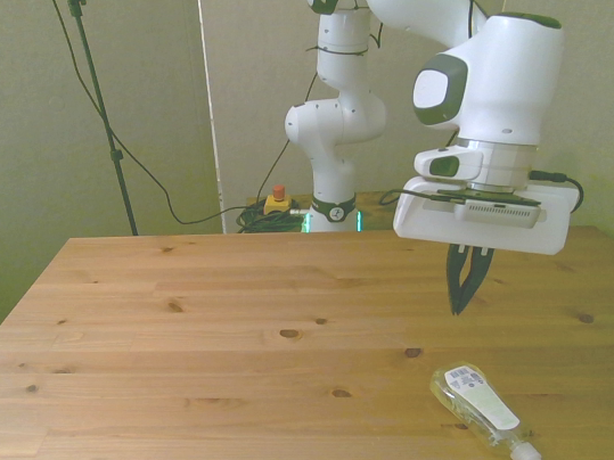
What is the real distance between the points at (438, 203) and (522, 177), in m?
0.091
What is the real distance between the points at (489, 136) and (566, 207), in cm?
12.7
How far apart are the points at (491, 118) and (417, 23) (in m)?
0.276
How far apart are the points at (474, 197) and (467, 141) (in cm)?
6.6
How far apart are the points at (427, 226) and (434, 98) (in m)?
0.152
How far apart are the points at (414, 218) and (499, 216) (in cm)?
9.6
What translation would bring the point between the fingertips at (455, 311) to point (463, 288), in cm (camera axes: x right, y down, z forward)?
0.4, -3.1, -1.5
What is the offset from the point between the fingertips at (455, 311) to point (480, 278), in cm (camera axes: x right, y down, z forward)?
1.8, -4.5, -3.2
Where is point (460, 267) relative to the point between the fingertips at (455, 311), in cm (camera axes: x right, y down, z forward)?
-0.6, -5.9, -3.2
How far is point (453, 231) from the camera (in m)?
0.545
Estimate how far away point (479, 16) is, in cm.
63.3
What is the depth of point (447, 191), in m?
0.528
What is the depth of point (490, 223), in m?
0.534
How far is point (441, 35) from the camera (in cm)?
67.5
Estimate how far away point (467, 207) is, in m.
0.536
